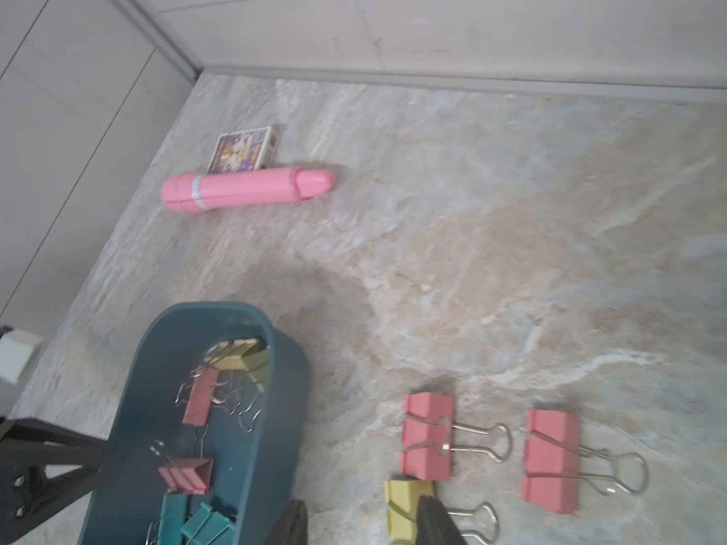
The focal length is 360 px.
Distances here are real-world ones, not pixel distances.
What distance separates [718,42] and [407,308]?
0.831 ft

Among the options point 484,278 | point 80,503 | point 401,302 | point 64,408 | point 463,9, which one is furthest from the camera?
point 64,408

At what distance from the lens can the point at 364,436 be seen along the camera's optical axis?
26.4 centimetres

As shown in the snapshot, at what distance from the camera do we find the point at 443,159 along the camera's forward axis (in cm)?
32.4

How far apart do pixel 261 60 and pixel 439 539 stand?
1.946 ft

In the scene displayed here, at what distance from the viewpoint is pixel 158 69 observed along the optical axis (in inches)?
25.06

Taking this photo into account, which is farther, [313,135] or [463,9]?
[313,135]

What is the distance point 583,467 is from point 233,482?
26.6 cm

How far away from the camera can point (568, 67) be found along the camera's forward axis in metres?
0.308

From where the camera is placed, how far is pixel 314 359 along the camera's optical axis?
0.310 m

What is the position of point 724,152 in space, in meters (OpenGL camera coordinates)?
(0.220, 0.067, -0.229)

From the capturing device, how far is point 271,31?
0.475 meters

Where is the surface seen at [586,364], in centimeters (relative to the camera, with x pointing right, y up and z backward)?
(13.7, -5.4, -21.9)

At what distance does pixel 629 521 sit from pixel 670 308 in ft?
0.372

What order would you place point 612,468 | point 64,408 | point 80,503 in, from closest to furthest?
point 612,468, point 80,503, point 64,408

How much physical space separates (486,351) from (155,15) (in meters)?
0.668

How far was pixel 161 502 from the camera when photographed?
12.32 inches

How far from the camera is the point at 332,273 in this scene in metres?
0.335

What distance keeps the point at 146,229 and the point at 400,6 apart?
0.416m

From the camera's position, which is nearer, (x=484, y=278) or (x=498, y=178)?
(x=484, y=278)

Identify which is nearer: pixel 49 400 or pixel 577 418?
pixel 577 418

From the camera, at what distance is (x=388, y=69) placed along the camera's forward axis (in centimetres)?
41.8

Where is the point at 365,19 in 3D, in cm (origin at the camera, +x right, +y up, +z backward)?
(0.2, 23.0, -37.9)
